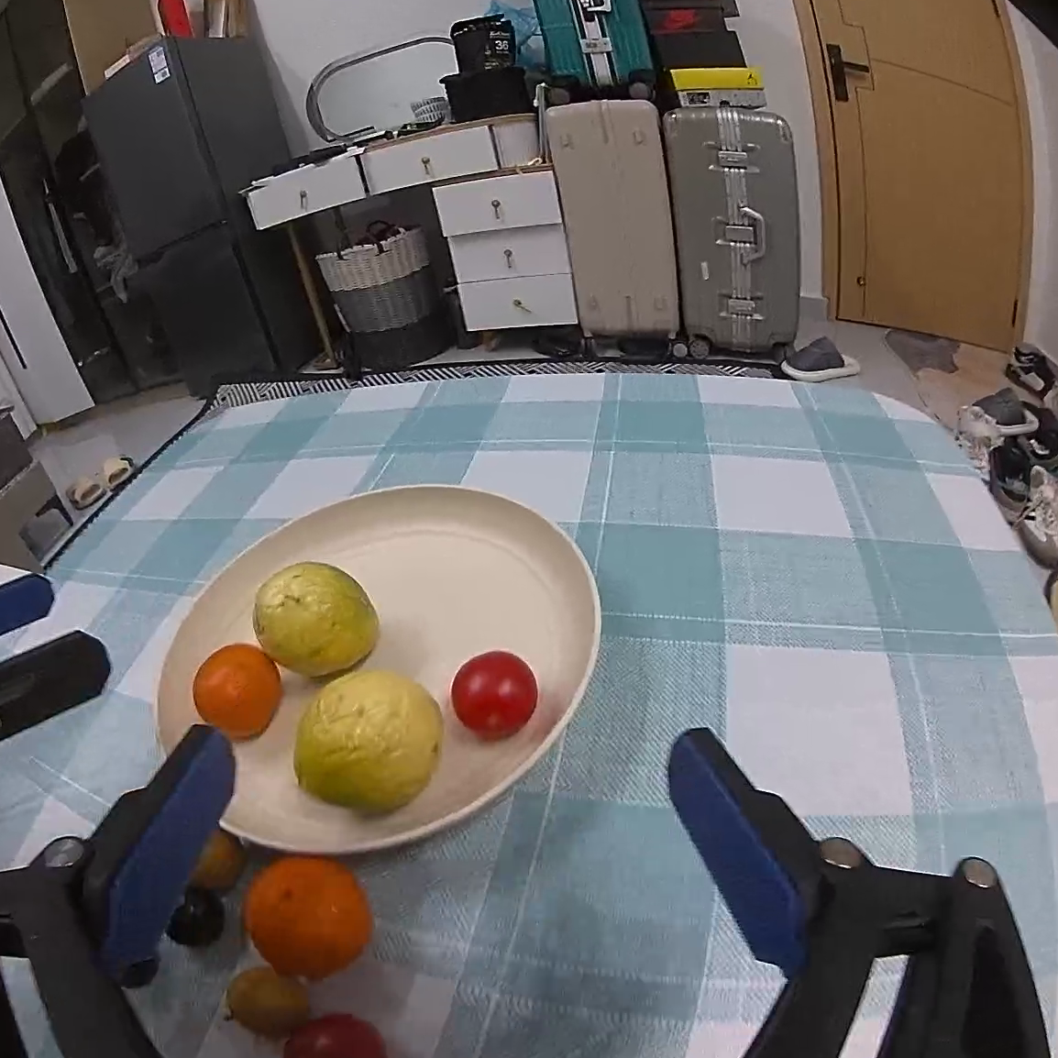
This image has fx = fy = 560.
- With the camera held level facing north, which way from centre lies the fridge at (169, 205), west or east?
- West.
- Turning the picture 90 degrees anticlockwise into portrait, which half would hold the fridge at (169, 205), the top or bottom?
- Bottom.
